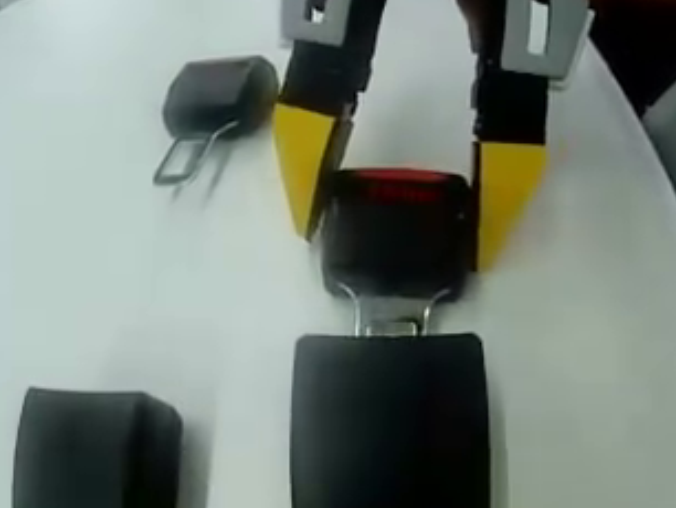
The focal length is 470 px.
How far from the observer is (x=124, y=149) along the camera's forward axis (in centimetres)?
23.9

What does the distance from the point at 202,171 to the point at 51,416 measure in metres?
0.134

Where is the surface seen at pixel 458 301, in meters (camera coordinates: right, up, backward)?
(0.043, -0.017, -0.164)

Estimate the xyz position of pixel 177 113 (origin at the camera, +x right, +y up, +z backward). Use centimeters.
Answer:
(-8.0, 7.1, -21.9)

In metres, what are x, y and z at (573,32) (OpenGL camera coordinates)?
(0.072, 0.073, -0.124)

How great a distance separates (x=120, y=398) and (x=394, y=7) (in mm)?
312

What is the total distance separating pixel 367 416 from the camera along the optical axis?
0.380ft

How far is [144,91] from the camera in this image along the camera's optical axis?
0.273 m

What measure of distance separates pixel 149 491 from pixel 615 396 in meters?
0.153

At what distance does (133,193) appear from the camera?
0.708 ft

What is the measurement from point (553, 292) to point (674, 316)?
5.5 centimetres

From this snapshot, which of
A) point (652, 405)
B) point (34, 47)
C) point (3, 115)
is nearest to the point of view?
point (652, 405)

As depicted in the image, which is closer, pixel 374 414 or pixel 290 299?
pixel 374 414

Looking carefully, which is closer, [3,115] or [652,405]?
[652,405]

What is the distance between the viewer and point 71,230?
20.7 cm

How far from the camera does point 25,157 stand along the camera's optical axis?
0.831 feet

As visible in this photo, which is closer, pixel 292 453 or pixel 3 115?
pixel 292 453

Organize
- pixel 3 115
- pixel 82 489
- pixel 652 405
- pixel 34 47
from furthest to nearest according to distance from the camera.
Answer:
1. pixel 34 47
2. pixel 3 115
3. pixel 652 405
4. pixel 82 489

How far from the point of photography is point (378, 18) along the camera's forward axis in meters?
0.152

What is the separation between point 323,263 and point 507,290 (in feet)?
0.224

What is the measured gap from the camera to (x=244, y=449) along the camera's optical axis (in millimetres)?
140

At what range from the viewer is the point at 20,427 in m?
0.119
